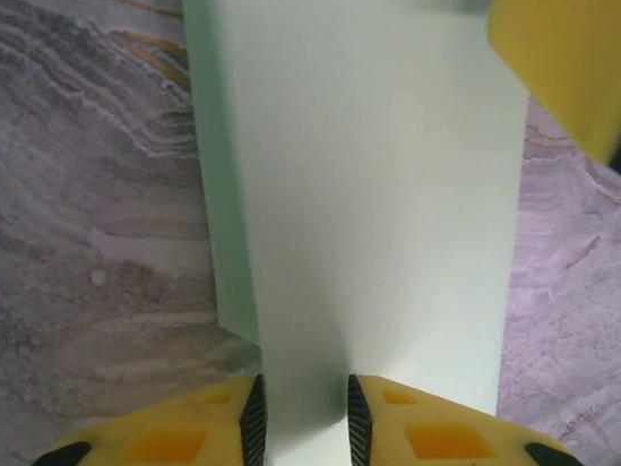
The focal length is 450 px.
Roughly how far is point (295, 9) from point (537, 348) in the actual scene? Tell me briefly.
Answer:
Looks like 168 mm.
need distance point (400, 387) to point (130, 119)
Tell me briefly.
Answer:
That's roughly 66 mm.
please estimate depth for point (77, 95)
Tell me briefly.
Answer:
65 mm from the camera.
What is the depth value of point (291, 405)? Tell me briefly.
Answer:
100 mm from the camera.
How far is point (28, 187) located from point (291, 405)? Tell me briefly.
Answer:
Roughly 69 mm in a straight line.
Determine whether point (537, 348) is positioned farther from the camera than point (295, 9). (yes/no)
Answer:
Yes.
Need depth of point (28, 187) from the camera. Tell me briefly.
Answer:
Approximately 65 mm.
